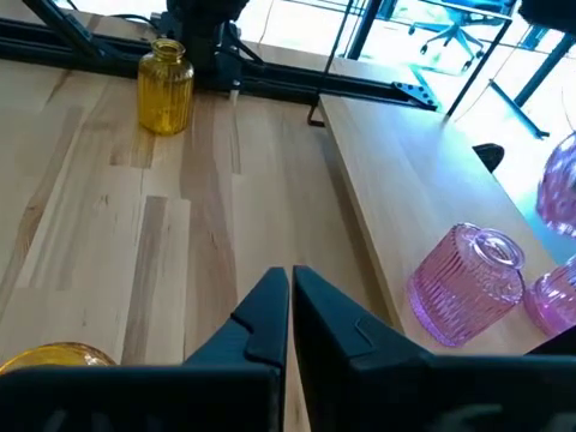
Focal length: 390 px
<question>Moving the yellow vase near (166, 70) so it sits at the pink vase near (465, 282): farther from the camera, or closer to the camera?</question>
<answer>closer</answer>
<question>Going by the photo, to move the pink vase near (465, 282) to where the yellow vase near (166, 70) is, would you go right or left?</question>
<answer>left</answer>
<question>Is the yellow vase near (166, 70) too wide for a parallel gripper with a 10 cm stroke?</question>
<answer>no</answer>
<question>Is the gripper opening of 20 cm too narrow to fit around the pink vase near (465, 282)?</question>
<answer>no</answer>
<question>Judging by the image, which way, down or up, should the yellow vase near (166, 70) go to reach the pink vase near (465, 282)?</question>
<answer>down</answer>
